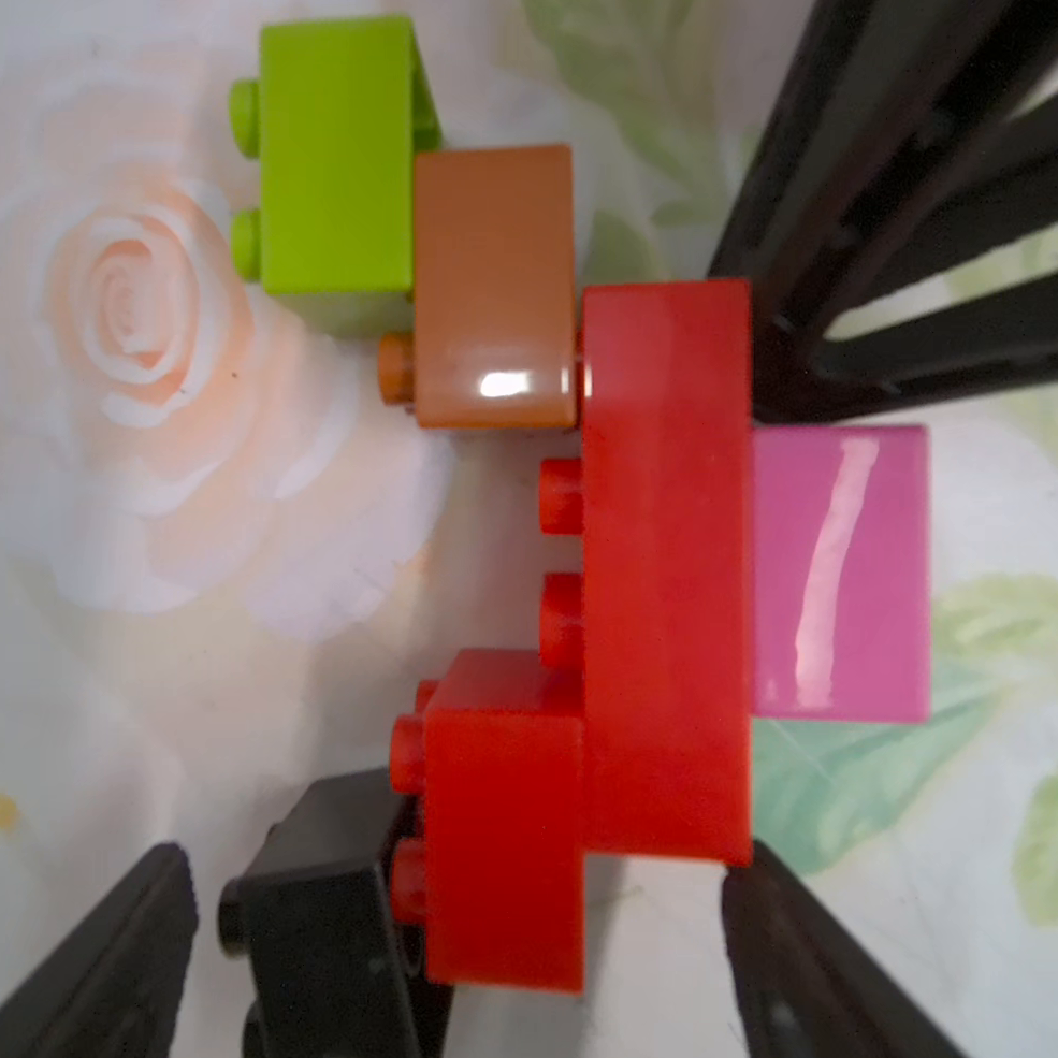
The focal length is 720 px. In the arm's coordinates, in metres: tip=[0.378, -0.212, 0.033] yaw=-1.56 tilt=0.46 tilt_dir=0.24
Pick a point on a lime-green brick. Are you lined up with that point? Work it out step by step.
Lime-green brick: at (336, 179)
Going straight down, the gripper lands at: (465, 886)
Gap right in the image ≈ -0.018 m
Gap up in the image ≈ 0.087 m
Image right, in the arm's axes = (cos(yaw), sin(yaw)) = (cos(-1.56), sin(-1.56)) = (0.011, -1.000)
Image up, in the arm's axes = (-sin(yaw), cos(yaw)) = (1.000, 0.011)
Move = gap right × image right + gap up × image up = -0.018 × (0.011, -1.000) + 0.087 × (1.000, 0.011) = (0.087, 0.019) m
New position = tip + move = (0.378, -0.212) + (0.087, 0.019) = (0.465, -0.193) m
Length of the move = √(0.087² + 0.019²) = 0.089 m
Lined up (within 0.02 m)? 0.089 ≥ 0.02, so no
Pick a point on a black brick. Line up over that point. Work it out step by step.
Black brick: at (336, 993)
Going straight down, the gripper lands at: (465, 886)
Gap right in the image ≈ -0.017 m
Gap up in the image ≈ -0.014 m
Image right, in the arm's axes = (cos(yaw), sin(yaw)) = (cos(-1.56), sin(-1.56)) = (0.011, -1.000)
Image up, in the arm's axes = (-sin(yaw), cos(yaw)) = (1.000, 0.011)
Move = gap right × image right + gap up × image up = -0.017 × (0.011, -1.000) + (-0.014) × (1.000, 0.011) = (-0.014, 0.017) m
New position = tip + move = (0.378, -0.212) + (-0.014, 0.017) = (0.364, -0.195) m
Length of the move = √((-0.014)² + 0.017²) = 0.022 m
Lined up already (within 0.02 m)? 0.022 ≥ 0.02, so no
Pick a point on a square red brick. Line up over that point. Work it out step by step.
Square red brick: at (503, 826)
Going straight down, the gripper lands at: (465, 886)
Gap right in the image ≈ 0.005 m
Gap up in the image ≈ 0.009 m
Image right, in the arm's axes = (cos(yaw), sin(yaw)) = (cos(-1.56), sin(-1.56)) = (0.011, -1.000)
Image up, in the arm's axes = (-sin(yaw), cos(yaw)) = (1.000, 0.011)
Move = gap right × image right + gap up × image up = 0.005 × (0.011, -1.000) + 0.009 × (1.000, 0.011) = (0.009, -0.005) m
New position = tip + move = (0.378, -0.212) + (0.009, -0.005) = (0.387, -0.217) m
Length of the move = √(0.009² + (-0.005)²) = 0.010 m
Lined up already (within 0.02 m)? 0.010 < 0.02, so yes
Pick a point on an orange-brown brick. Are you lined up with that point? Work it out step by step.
Orange-brown brick: at (493, 290)
Going straight down, the gripper lands at: (465, 886)
Gap right in the image ≈ 0.004 m
Gap up in the image ≈ 0.073 m
Image right, in the arm's axes = (cos(yaw), sin(yaw)) = (cos(-1.56), sin(-1.56)) = (0.011, -1.000)
Image up, in the arm's axes = (-sin(yaw), cos(yaw)) = (1.000, 0.011)
Move = gap right × image right + gap up × image up = 0.004 × (0.011, -1.000) + 0.073 × (1.000, 0.011) = (0.073, -0.003) m
New position = tip + move = (0.378, -0.212) + (0.073, -0.003) = (0.451, -0.215) m
Length of the move = √(0.073² + (-0.003)²) = 0.073 m
Lined up (within 0.02 m)? 0.073 ≥ 0.02, so no
